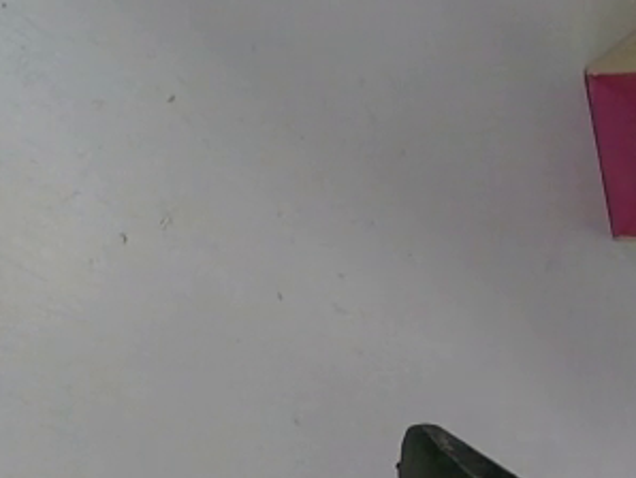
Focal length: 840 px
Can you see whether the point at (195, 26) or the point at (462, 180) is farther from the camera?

the point at (462, 180)

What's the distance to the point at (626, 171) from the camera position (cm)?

53.1cm

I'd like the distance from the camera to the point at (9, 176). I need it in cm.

27.0cm

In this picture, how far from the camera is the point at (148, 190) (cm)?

30.9cm

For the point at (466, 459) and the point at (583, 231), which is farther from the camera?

the point at (583, 231)

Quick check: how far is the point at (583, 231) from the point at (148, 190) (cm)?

30.9cm

